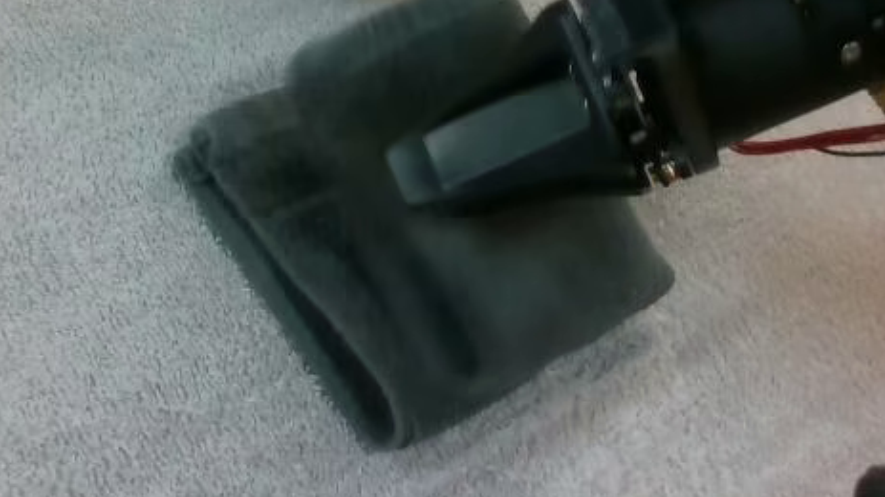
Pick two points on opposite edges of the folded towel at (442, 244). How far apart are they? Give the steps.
Physical span ~ 13.9 cm
Endpoints: (317, 41), (526, 381)
Apparent span = sqrt((526 - 317)**2 + (381 - 41)**2) = 399 px
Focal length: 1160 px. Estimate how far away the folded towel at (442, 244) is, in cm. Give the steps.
Distance from the camera = focal length * physical span / apparent span = 1160 * 13.9 / 399 = 40.4 cm
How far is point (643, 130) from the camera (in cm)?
31.2
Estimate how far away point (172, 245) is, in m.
0.38
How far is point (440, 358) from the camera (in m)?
0.38
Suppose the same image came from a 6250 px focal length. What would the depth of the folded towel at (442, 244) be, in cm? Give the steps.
Distance from the camera = focal length * physical span / apparent span = 6250 * 13.9 / 399 = 217.7 cm
